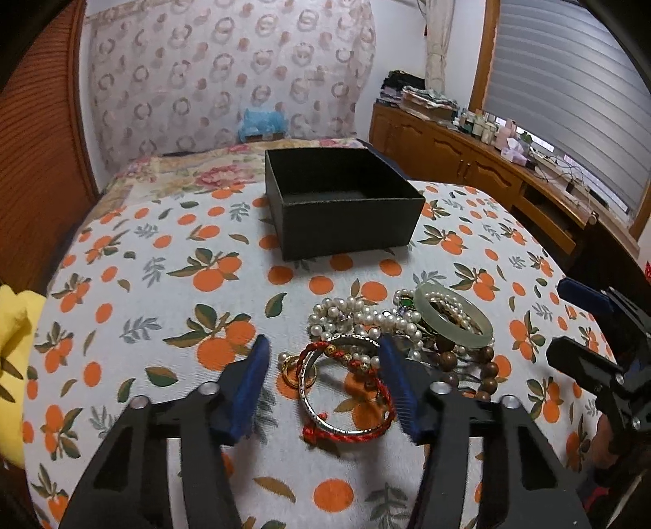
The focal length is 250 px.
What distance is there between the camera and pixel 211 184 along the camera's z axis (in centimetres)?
88.7

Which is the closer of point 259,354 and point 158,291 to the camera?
point 259,354

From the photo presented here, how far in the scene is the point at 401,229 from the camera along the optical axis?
0.732 ft

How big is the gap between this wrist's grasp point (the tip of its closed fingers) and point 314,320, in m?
0.036

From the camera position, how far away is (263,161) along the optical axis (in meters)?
1.083

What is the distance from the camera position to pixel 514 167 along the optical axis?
0.924 metres

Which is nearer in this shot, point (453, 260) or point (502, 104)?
point (453, 260)

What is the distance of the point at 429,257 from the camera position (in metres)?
0.239

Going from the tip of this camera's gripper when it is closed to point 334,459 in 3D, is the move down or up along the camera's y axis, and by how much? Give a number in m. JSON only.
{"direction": "down", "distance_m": 0.067}

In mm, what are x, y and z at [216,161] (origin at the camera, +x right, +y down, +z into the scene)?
(-537, -568, 1057)

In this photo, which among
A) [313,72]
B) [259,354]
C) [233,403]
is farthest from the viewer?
[313,72]

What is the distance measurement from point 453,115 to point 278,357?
2.059 metres

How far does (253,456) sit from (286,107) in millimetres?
2155

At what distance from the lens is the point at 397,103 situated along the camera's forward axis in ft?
5.399

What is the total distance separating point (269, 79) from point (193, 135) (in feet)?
2.429

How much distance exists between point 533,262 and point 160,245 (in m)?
0.467

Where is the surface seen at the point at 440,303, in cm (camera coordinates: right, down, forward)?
(8.2, 1.9, 16.4)

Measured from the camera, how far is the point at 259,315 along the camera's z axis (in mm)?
173

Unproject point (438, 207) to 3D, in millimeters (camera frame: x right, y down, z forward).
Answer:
(159, -98, 318)

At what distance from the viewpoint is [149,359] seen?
13.5cm

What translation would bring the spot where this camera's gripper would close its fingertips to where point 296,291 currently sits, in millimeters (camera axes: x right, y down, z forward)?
(-22, -24, 62)

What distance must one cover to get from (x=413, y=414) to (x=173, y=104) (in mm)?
2152

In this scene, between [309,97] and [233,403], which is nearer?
[233,403]

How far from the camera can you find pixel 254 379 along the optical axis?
0.291 feet

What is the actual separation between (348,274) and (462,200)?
27.5 centimetres

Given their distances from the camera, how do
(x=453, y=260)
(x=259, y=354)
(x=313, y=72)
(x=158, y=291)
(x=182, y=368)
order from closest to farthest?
1. (x=259, y=354)
2. (x=182, y=368)
3. (x=158, y=291)
4. (x=453, y=260)
5. (x=313, y=72)

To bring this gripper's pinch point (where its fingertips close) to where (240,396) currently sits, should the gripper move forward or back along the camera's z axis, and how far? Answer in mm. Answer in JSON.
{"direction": "back", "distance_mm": 56}
